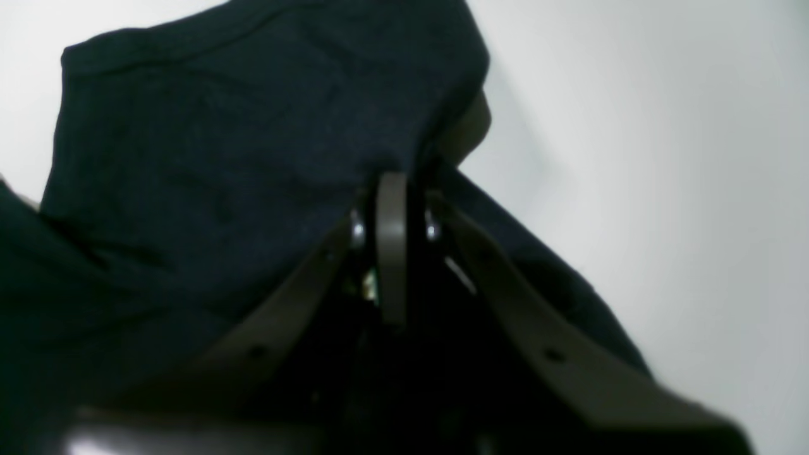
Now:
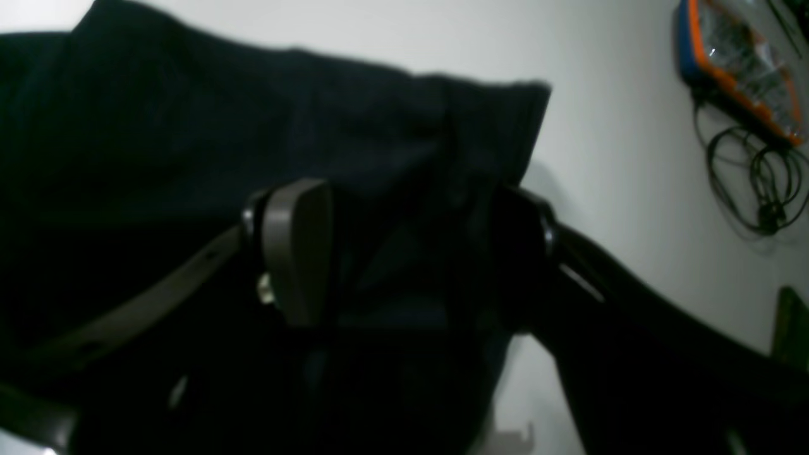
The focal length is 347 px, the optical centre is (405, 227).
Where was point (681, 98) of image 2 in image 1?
out of view
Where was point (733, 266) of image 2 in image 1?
out of view
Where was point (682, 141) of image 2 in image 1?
out of view
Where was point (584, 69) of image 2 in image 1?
out of view
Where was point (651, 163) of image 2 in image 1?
out of view
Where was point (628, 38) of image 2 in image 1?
out of view
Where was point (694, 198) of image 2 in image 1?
out of view
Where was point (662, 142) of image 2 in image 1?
out of view
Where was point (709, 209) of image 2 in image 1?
out of view
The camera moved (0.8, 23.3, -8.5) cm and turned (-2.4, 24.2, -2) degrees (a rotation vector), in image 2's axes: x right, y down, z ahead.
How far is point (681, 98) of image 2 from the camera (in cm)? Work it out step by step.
Same point in image 1: out of view, so can't triangulate
Depth ≈ 32.6 cm
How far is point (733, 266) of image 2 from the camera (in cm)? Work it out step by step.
Same point in image 1: out of view, so can't triangulate
Depth ≈ 30.1 cm
